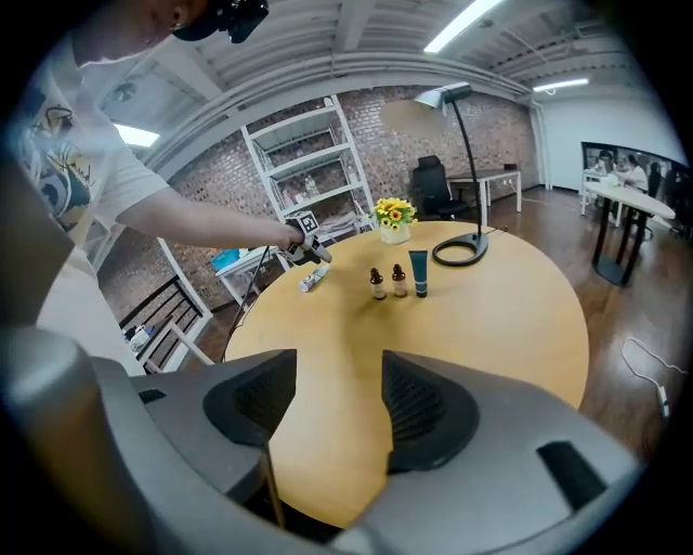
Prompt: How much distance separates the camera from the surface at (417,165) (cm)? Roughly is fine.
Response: Looks like 217 centimetres.

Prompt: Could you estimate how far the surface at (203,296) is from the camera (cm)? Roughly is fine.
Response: Close to 250 centimetres.

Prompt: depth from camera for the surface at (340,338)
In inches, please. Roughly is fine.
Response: Its depth is about 13 inches.

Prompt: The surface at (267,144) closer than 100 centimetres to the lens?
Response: no

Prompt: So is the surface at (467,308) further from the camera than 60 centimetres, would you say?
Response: no

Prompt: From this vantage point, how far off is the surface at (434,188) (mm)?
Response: 1981 millimetres from the camera.

